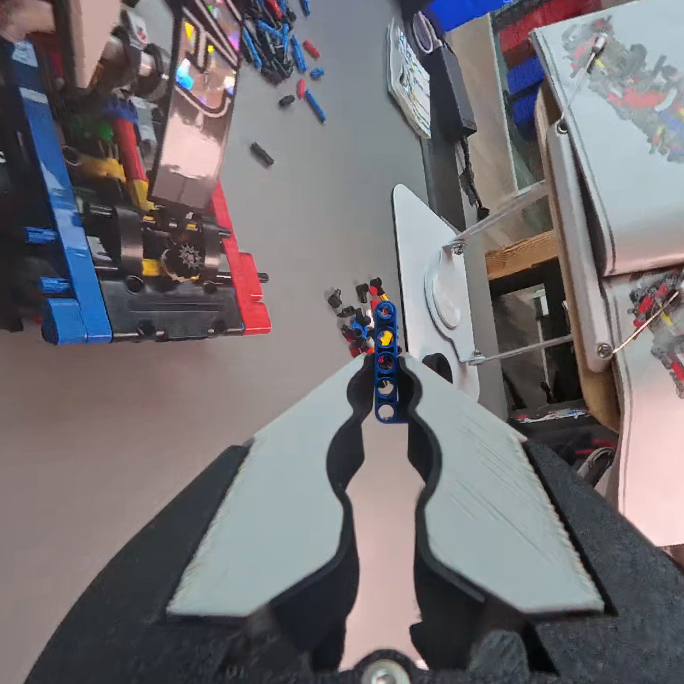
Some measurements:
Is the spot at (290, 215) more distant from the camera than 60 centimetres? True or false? false
